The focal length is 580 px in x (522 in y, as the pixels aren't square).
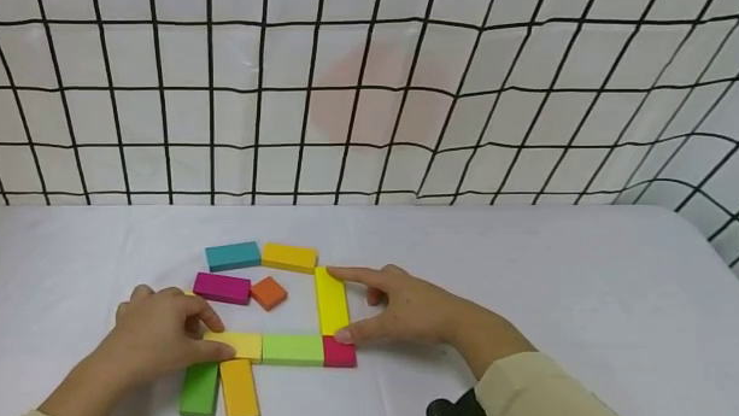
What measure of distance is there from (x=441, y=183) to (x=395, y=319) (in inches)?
9.12

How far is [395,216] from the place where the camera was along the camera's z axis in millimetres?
750

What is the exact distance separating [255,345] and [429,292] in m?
0.178

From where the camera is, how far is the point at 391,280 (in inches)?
24.38

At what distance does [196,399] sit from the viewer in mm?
532

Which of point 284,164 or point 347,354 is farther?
point 284,164

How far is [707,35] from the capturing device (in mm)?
646

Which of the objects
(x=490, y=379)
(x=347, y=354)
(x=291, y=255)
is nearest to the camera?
(x=490, y=379)

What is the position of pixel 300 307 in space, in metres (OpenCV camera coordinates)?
(-0.074, 0.117, 0.633)

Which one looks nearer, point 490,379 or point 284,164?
point 490,379

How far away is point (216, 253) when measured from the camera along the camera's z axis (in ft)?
2.158

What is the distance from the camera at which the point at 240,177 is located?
0.683m

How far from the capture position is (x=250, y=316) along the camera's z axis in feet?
1.990

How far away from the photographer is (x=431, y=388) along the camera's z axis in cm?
61.2

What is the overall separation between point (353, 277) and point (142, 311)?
225 mm

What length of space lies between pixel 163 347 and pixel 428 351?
27.6 cm

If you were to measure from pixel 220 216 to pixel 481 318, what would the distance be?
32.1 cm

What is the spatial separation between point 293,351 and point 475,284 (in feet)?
0.706

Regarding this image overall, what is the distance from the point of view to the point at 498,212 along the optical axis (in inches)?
30.91

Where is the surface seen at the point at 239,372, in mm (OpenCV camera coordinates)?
(-124, 175, 561)

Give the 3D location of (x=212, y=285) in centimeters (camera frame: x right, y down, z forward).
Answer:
(-16.6, 9.5, 61.8)

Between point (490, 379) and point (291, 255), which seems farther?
point (291, 255)

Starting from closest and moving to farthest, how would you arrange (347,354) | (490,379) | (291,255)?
(490,379), (347,354), (291,255)
